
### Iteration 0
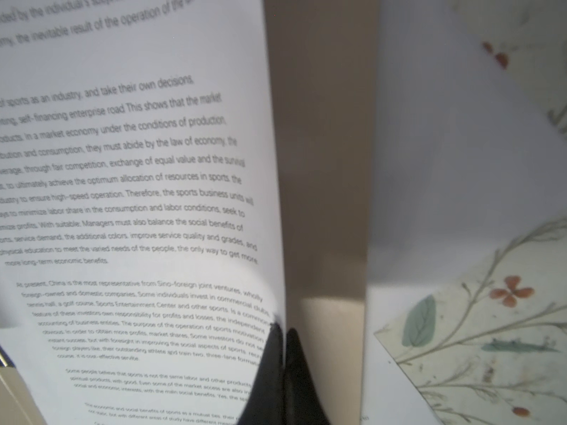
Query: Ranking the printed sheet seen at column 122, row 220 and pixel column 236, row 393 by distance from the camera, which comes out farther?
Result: pixel column 236, row 393
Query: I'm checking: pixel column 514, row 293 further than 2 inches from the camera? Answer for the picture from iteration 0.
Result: Yes.

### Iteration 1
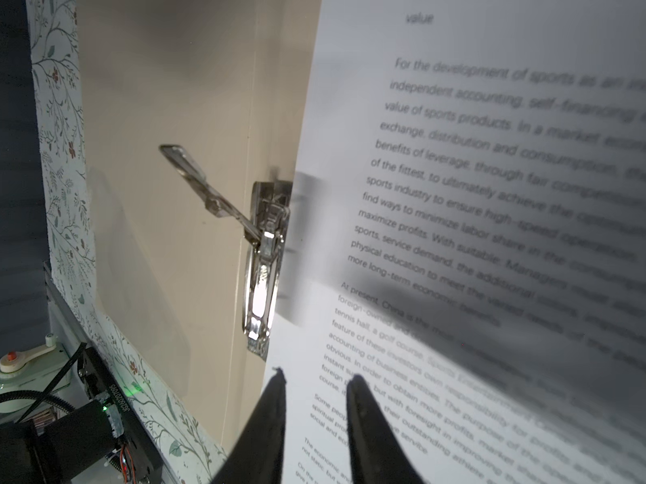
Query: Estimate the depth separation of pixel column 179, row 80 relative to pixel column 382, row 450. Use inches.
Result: 4.0
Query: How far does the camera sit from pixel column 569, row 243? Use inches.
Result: 3.1
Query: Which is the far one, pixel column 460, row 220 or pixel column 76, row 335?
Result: pixel column 76, row 335
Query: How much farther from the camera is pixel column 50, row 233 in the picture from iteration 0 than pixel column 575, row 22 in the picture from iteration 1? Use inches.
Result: 1.8
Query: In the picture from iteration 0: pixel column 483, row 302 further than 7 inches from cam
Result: No.
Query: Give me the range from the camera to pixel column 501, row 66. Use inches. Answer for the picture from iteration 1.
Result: 3.2
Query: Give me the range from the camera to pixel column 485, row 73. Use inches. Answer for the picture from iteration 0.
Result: 2.8
